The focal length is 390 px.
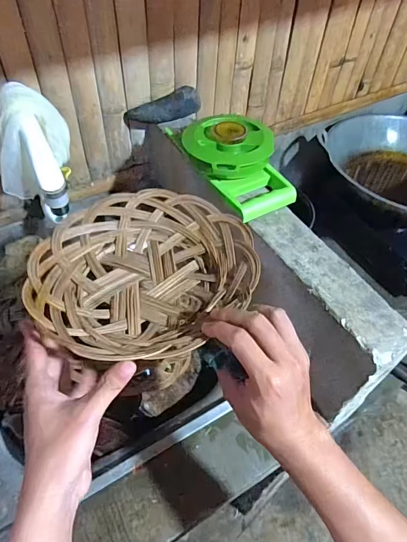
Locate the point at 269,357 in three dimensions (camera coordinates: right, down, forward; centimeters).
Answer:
(5.4, 7.1, 31.8)

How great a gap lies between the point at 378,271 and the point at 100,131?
30.74 inches

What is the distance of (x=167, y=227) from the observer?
479 millimetres

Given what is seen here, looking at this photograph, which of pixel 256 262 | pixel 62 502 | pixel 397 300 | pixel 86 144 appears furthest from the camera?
pixel 397 300

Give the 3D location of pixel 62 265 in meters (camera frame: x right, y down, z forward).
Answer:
(-0.155, -0.006, 0.424)

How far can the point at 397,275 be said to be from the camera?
3.262 feet

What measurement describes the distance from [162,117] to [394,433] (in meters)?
1.41

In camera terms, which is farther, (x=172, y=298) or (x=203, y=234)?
(x=203, y=234)

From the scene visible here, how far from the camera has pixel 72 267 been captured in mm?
429

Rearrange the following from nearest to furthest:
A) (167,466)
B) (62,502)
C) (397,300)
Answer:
(62,502)
(167,466)
(397,300)

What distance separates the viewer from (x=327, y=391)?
56.3 cm

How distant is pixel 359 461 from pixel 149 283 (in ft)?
4.41

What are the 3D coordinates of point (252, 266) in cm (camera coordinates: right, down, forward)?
(5.2, -0.5, 40.6)

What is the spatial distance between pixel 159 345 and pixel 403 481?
1.41 meters

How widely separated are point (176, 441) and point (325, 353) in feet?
0.82

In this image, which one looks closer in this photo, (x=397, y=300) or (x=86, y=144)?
(x=86, y=144)

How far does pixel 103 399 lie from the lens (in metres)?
0.32

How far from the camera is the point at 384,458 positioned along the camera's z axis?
138.6 cm

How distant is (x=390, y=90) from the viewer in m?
1.10

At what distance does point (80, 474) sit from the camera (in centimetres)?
31.9

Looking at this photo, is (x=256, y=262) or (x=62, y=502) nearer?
(x=62, y=502)

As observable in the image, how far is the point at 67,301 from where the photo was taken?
1.290 feet

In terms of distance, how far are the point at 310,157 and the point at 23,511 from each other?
1.04m
